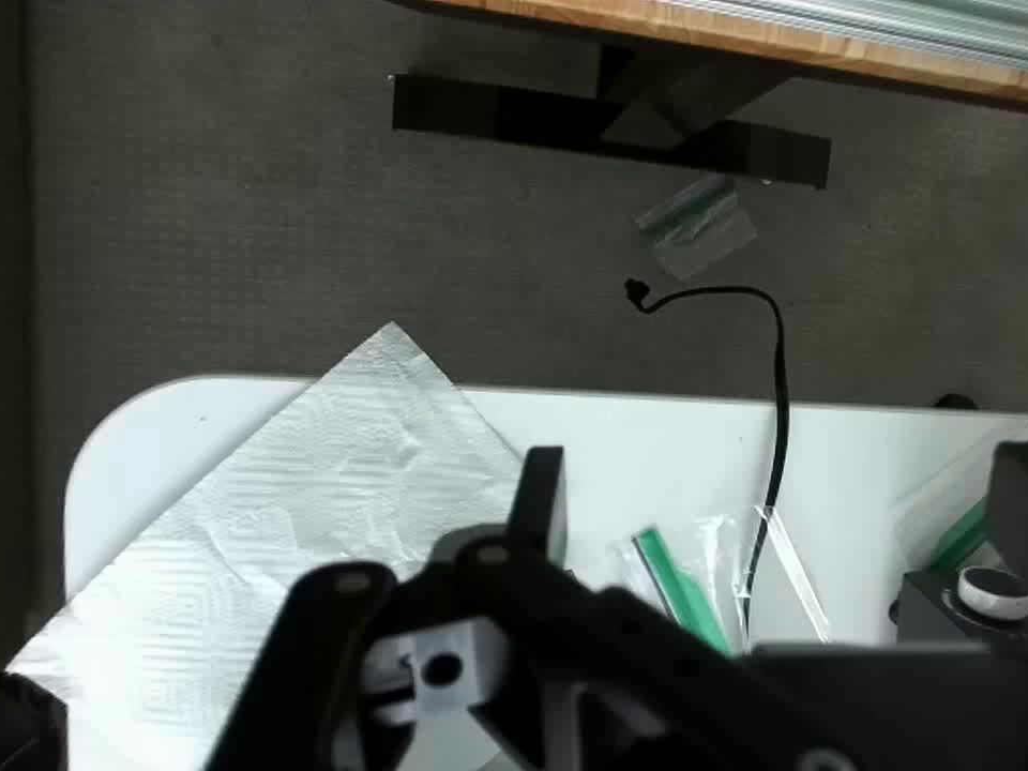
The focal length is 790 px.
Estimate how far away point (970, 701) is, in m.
0.089
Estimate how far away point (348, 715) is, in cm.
8.6
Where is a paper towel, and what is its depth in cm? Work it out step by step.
Location: (311, 483)
Opposite edges: (68, 728), (469, 400)
Size in the image = √((469 - 68)² + (728 - 400)²) = 518 px
Physical size ≈ 27.6 cm
Depth = focal length · physical size / size in the image = 790 · 27.6 / 518 = 42.1 cm
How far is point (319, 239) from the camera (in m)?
1.158
